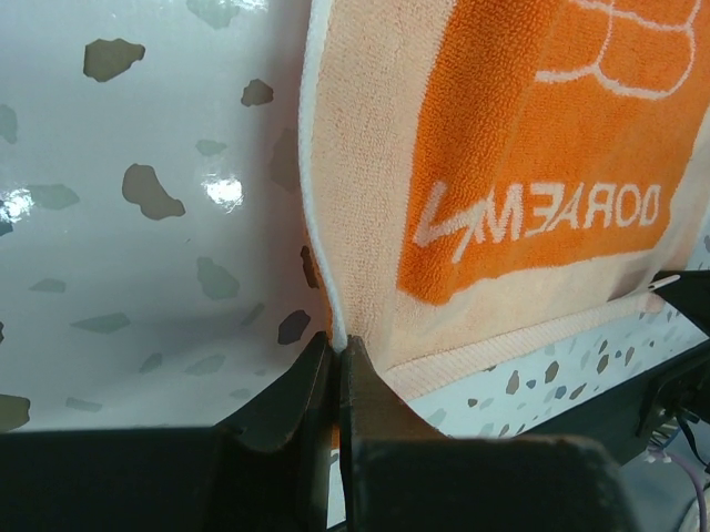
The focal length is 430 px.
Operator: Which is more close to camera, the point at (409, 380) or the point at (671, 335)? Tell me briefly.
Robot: The point at (409, 380), I think.
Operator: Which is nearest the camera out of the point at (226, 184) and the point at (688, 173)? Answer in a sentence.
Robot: It's the point at (226, 184).
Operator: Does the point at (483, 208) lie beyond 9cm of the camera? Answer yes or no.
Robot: Yes
